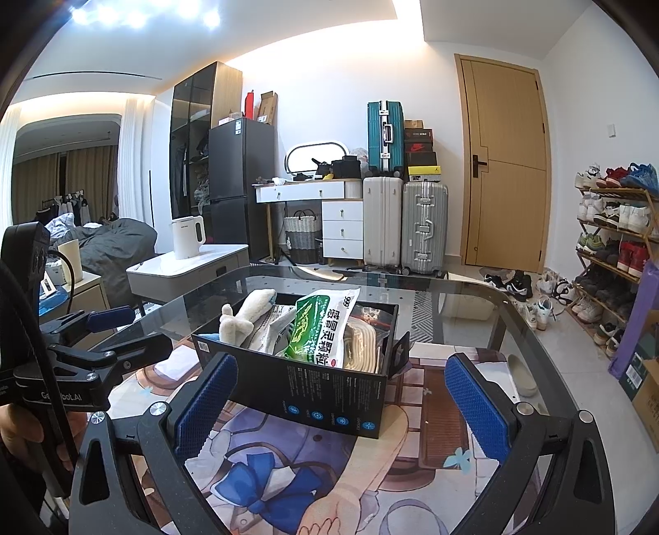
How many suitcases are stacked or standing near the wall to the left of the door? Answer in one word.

Three

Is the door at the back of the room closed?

Yes, it is closed.

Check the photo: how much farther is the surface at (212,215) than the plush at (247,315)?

205.6 cm

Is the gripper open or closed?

The gripper is open.

